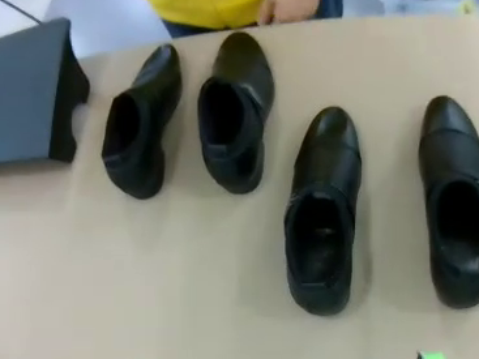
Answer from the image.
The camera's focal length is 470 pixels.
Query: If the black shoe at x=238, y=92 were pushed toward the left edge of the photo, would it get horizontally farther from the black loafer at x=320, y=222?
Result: yes
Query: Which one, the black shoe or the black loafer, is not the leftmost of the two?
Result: the black loafer
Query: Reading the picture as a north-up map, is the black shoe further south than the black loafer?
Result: no
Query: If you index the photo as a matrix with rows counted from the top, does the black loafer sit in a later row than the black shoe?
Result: yes
